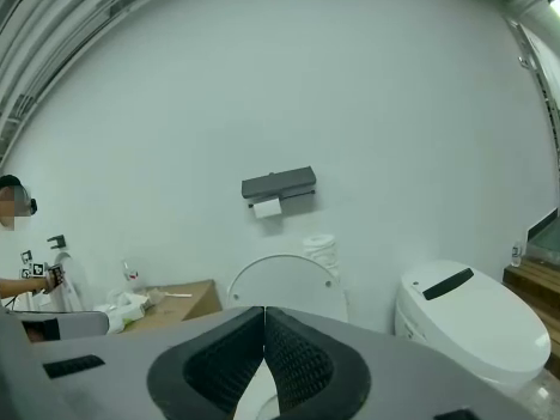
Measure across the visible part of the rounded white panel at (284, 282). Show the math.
True size ≈ 31.1 cm
Opposite edges: (237, 276), (342, 291)
Apparent size = √((342 − 237)² + (291 − 276)²) = 106 px
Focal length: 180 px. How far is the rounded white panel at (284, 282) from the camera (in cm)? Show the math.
Depth = focal length × true size ÷ apparent size = 180 × 31.1 ÷ 106 = 52.8 cm
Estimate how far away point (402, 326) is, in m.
0.58
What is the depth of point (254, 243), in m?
0.80
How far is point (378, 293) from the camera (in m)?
0.77
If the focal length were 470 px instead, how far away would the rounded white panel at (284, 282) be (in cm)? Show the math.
Depth = focal length × true size ÷ apparent size = 470 × 31.1 ÷ 106 = 137.9 cm
